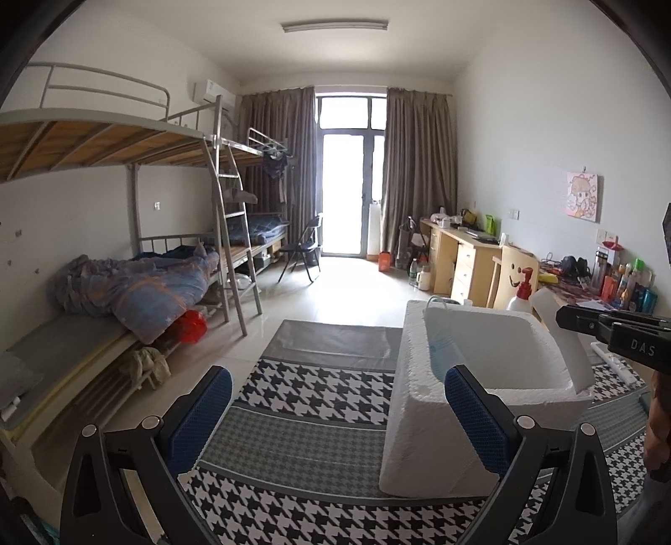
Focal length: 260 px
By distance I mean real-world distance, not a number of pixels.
The direct distance between pixel 445,128 and pixel 141,223 works out to 4.07 m.
In camera coordinates, pixel 230,306 has a depth of 2.26 m.
Taking depth into account, pixel 214,260 and pixel 314,149 are 2.55 m apart.
The 3D distance between pixel 230,306 and pixel 300,119 comes to 2.88 m.
In the comparison between pixel 141,223 and pixel 300,119, the closer to the camera is pixel 141,223.
The range from the camera to pixel 314,149 is 3.36 m.
Between pixel 214,260 and pixel 445,128, the one lying at greater depth is pixel 445,128.
The distance from the camera to pixel 442,171 is 3.27 m.
